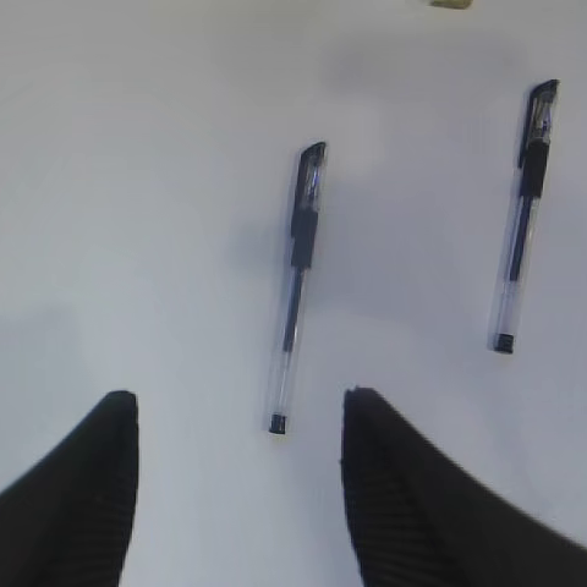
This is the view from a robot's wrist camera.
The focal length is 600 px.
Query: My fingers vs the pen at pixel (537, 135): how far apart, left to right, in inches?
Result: right by 6 inches
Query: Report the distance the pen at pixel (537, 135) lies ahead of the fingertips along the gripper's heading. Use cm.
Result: 23 centimeters
